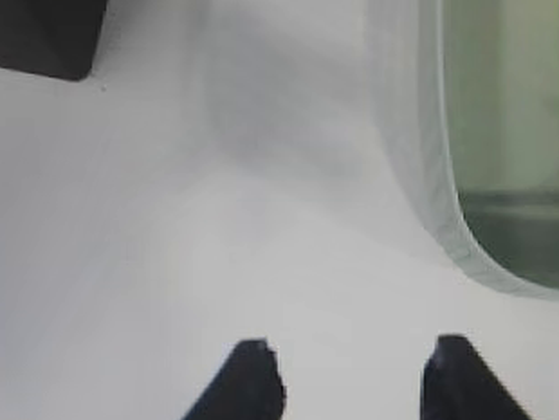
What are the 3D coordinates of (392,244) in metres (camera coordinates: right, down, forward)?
(0.046, 0.014, 0.357)

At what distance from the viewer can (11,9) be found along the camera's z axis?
0.981 ft

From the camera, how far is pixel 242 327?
351mm

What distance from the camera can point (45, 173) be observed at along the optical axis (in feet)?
1.188

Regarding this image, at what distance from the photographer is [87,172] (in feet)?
1.188

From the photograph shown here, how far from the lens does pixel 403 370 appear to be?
0.348m

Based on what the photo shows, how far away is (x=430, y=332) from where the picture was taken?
351 mm

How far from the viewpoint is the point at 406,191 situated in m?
0.361

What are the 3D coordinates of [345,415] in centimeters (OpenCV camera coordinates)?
(2.6, 7.9, 34.4)

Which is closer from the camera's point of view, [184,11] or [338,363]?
[338,363]

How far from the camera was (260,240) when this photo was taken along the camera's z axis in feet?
1.171

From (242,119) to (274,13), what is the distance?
49 millimetres

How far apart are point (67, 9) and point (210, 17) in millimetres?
71

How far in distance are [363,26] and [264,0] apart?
44 mm

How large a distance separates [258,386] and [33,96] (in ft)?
0.957

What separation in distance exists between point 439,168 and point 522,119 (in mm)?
95

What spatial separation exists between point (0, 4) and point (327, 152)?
5.37 inches

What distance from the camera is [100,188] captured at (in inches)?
14.21

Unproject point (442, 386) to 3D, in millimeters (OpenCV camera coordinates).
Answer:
(19, 20, 100)

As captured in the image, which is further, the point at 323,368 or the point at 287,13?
the point at 287,13

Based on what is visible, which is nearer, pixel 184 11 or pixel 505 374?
pixel 505 374
